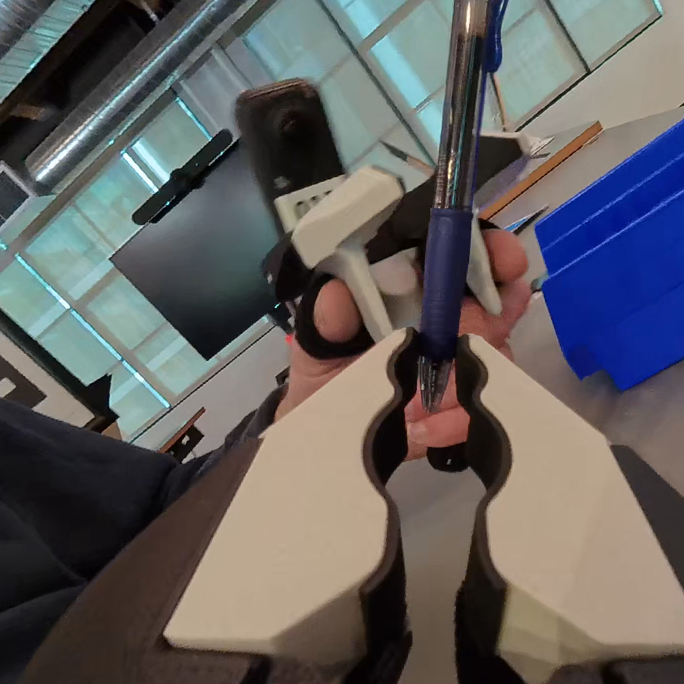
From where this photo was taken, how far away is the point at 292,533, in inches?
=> Roughly 3.0 inches from the viewpoint.
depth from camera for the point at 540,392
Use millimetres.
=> Its depth is about 101 millimetres.
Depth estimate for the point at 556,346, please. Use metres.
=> Roughly 0.511 metres.
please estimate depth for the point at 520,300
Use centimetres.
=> 21.5 centimetres from the camera.
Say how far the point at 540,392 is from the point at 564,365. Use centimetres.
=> Best guess: 39.8 centimetres.
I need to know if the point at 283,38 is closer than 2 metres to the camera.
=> no
